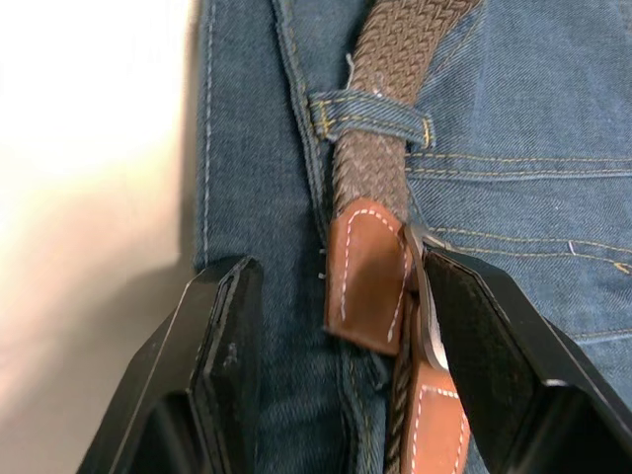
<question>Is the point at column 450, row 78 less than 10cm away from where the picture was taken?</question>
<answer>no</answer>
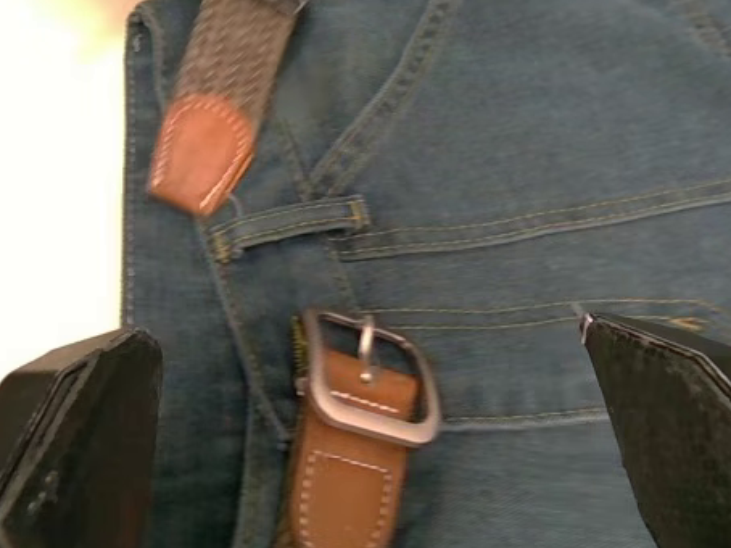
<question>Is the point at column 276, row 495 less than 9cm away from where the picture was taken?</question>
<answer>no</answer>
